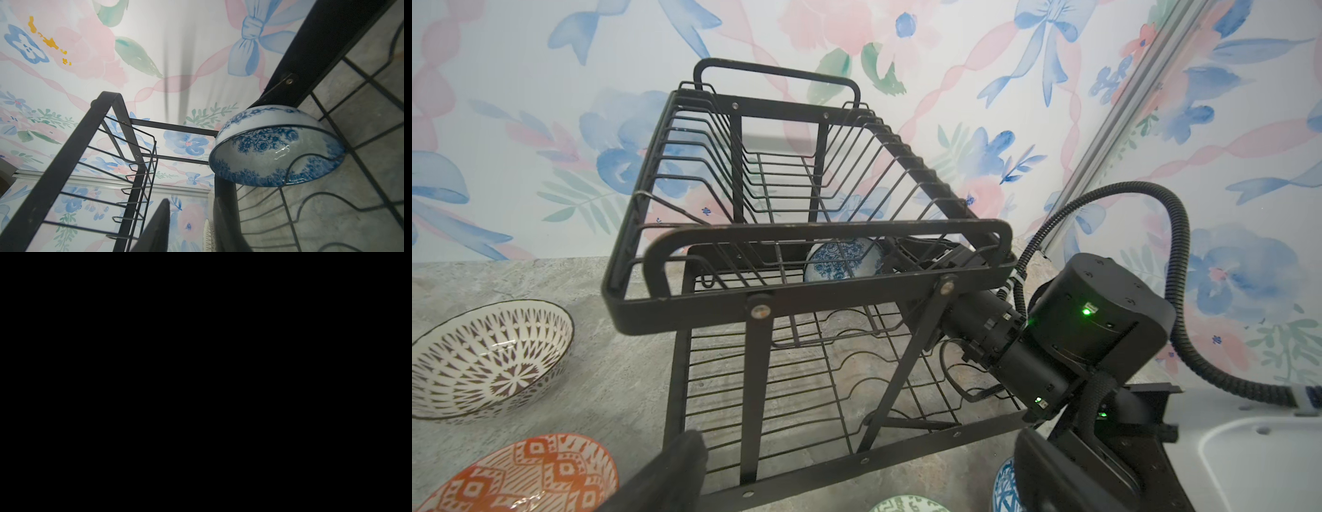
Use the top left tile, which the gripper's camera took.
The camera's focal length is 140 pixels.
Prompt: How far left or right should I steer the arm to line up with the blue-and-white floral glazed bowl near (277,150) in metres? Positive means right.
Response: +0.114

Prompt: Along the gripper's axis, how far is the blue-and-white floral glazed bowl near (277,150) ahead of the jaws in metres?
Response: 0.087

